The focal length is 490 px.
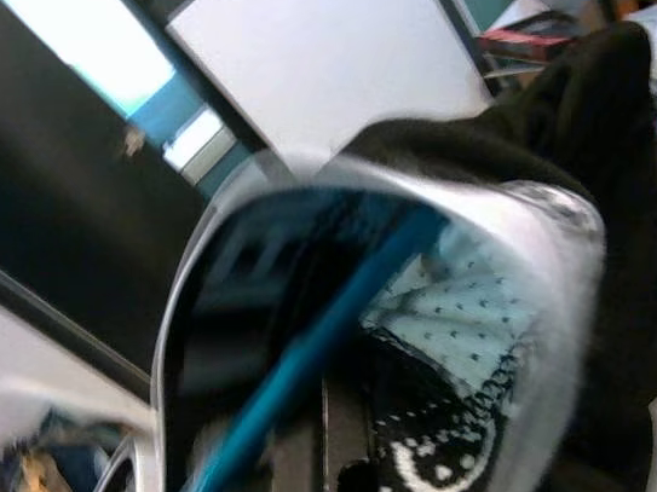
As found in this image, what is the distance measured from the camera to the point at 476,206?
0.265 ft

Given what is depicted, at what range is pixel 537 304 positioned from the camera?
7.8 cm

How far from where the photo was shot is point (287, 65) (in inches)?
51.75

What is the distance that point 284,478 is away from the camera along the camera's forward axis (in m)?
0.07

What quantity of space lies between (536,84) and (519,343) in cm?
17.3

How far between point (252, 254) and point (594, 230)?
2.59 inches

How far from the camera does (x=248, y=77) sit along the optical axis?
4.178ft

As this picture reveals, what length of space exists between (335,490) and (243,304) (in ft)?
0.13

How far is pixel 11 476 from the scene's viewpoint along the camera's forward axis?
0.62 m

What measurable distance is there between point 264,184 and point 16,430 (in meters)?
0.81

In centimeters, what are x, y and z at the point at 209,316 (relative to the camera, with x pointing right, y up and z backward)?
(-2.3, -1.3, -9.3)

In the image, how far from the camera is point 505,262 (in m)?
0.08

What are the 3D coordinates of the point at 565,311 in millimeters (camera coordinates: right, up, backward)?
(37, -10, -77)

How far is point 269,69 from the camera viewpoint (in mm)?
1294

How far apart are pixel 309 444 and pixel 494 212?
0.154ft

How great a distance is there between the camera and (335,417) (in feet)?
0.24

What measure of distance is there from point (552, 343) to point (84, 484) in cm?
69.6

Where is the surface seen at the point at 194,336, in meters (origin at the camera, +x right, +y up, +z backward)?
(-0.026, -0.017, -0.093)
